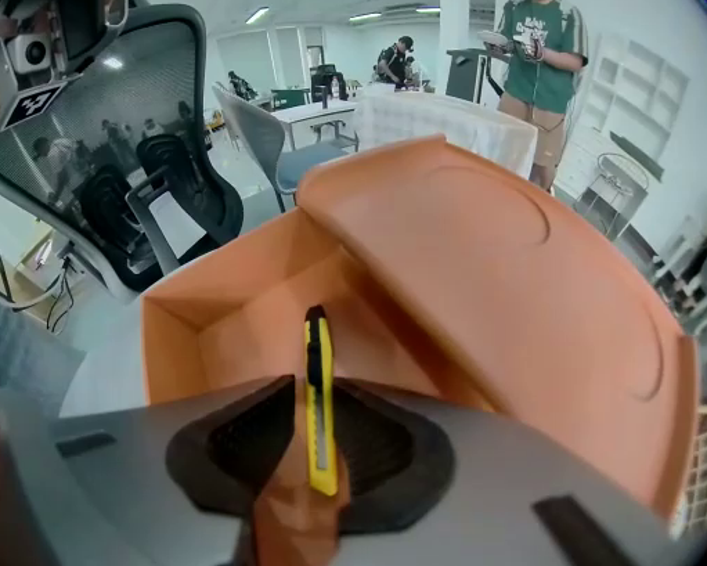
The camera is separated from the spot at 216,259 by 102 mm.
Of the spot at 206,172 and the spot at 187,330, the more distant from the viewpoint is the spot at 206,172.
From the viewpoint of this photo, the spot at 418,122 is 703 mm away.
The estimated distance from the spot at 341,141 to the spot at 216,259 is 2231 mm.
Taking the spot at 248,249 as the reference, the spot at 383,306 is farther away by 24 mm.
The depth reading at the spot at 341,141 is 1847 mm.
